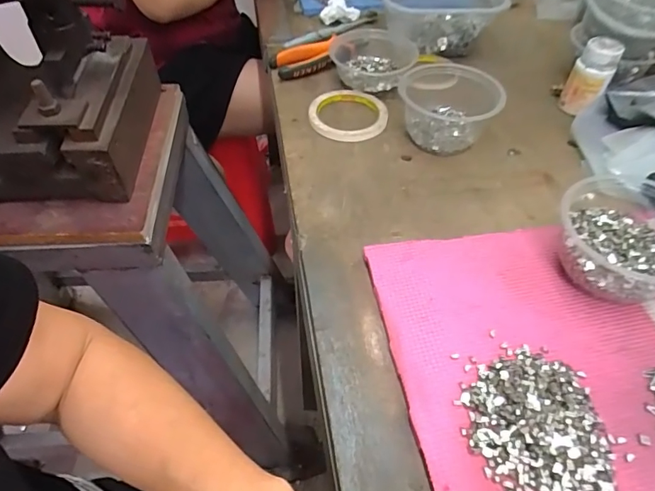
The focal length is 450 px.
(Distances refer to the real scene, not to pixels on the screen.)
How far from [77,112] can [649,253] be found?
1.830ft

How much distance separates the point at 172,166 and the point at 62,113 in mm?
178

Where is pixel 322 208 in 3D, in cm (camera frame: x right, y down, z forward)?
(-0.6, -3.8, 47.0)

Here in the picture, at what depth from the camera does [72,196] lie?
0.509 metres

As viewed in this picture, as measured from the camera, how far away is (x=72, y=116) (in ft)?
1.512

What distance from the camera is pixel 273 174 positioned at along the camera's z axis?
4.828 ft

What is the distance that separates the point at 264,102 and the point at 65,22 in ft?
1.508

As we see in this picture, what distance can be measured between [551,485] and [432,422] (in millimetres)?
81

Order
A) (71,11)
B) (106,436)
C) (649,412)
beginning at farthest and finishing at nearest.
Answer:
(71,11) > (649,412) > (106,436)

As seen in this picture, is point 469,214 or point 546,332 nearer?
point 546,332

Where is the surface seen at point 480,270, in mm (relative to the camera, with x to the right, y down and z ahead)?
(137, 22, 411)

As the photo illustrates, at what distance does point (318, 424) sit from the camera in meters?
1.018

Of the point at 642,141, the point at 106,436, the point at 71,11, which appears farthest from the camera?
the point at 642,141

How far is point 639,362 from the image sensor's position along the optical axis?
356mm

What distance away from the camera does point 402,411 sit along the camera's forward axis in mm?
340

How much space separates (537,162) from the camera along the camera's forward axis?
1.726ft

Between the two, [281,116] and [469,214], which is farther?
[281,116]

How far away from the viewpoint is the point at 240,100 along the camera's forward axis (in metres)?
0.897

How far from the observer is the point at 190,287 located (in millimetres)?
634

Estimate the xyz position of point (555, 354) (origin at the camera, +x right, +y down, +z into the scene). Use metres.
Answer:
(0.179, 0.085, 0.360)

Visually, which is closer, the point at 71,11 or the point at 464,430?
the point at 464,430

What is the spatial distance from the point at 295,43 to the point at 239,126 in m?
0.330

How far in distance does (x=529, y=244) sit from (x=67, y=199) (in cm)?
49.8
